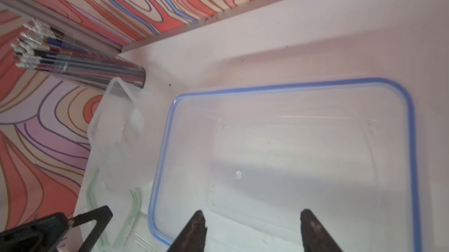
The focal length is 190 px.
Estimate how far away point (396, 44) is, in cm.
19.8
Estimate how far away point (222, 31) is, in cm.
34.6
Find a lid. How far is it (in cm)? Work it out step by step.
Pixel: (268, 152)
Endpoints: (152, 192), (416, 178)
Apparent size = √((416 − 152)² + (192 − 178)²) = 264 px
Actual size ≈ 37.0 cm
Depth = focal length × actual size ÷ apparent size = 190 × 37.0 ÷ 264 = 26.6 cm
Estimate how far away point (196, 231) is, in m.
0.081
